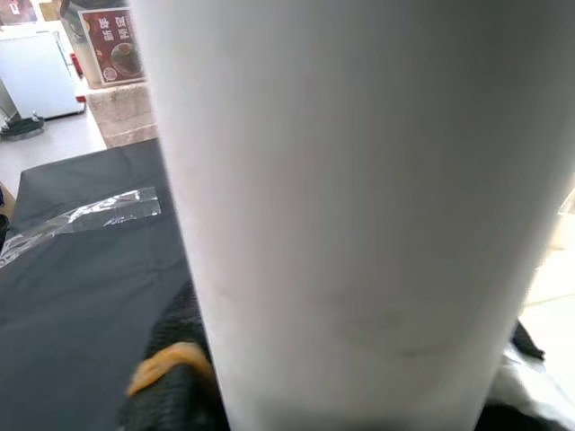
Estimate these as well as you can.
(1) Work out which of the spot at (136, 139) and the spot at (51, 267) is closer to the camera.
(a) the spot at (136, 139) (b) the spot at (51, 267)
Solution: b
(2) Figure out whether the spot at (357, 410) or the spot at (563, 25) is nearer the camera.
(a) the spot at (563, 25) (b) the spot at (357, 410)
Solution: a
(3) Please report the distance between the lens and the spot at (262, 31).
(a) 1.5 in (b) 2.9 in
Solution: a
